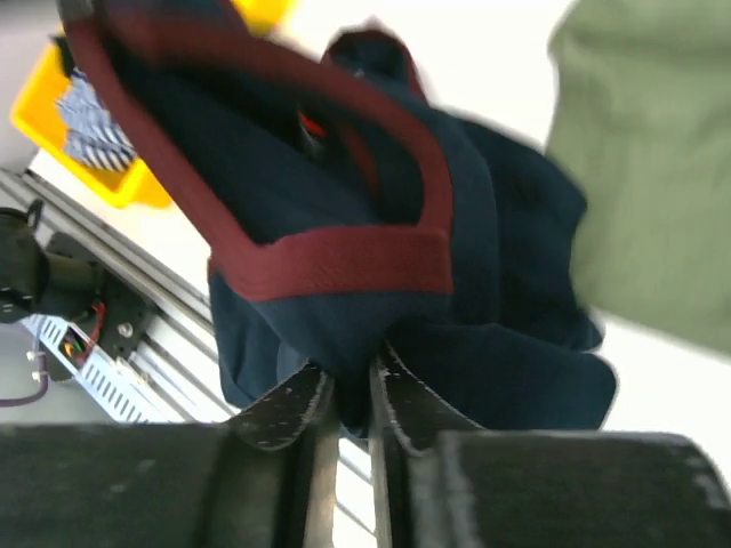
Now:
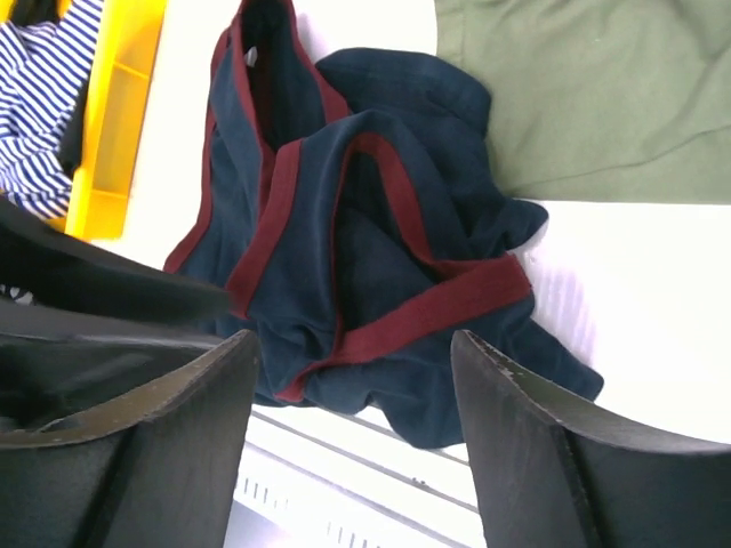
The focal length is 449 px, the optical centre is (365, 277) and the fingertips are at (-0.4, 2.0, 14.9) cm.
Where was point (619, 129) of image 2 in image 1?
[707, 278]
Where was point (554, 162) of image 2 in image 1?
[633, 286]
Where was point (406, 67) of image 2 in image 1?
[510, 153]
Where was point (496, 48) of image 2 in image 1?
[605, 165]
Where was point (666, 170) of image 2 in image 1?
out of view
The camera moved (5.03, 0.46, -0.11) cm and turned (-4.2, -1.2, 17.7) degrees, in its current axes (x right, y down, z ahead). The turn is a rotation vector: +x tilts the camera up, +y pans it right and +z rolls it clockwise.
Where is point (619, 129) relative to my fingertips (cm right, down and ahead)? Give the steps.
Match in image 1: (707, 278)
Lens distortion: small
Without the rotation = (707, 278) rotated by (4.2, 1.2, -17.7) degrees = (704, 137)
Shift in x = 704 - 619 = 85 px
Pixels from centre = 704 - 365 = 339 px
Depth = (focal length * move right - pixels from centre * move ahead) / shift = (449 * 5.03 - 339 * (-0.11)) / 85 = (2258.47 - (-37.29)) / 85 = 2295.76 / 85 = 27.0 cm
Right of the camera: about 15.5 cm
Down from the camera: about -9.1 cm
From the fingertips = (right, down, depth) - fingertips = (15.5, -9.1, 27.0) - (-0.4, 2.0, 14.9) = (15.9, -11.1, 12.1) cm
Between the fingers? no
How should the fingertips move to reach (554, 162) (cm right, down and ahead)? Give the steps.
Match in image 1: (633, 286)
Lens distortion: small
Without the rotation = (633, 286) rotated by (4.2, 1.2, -17.7) degrees = (633, 168)
Shift in x = 633 - 554 = 79 px
Pixels from centre = 633 - 365 = 268 px
Depth = (focal length * move right - pixels from centre * move ahead) / shift = (449 * 5.03 - 268 * (-0.11)) / 79 = (2258.47 - (-29.48)) / 79 = 2287.95 / 79 = 29.0 cm
Right of the camera = (x - centre x) * depth / focal length = (554 - 365) * 29.0 / 449 = 12.2 cm
Down from the camera = (y - centre y) * depth / focal length = (162 - 277) * 29.0 / 449 = -7.4 cm
From the fingertips = (right, down, depth) - fingertips = (12.2, -7.4, 29.0) - (-0.4, 2.0, 14.9) = (12.6, -9.4, 14.1) cm
Between the fingers? no
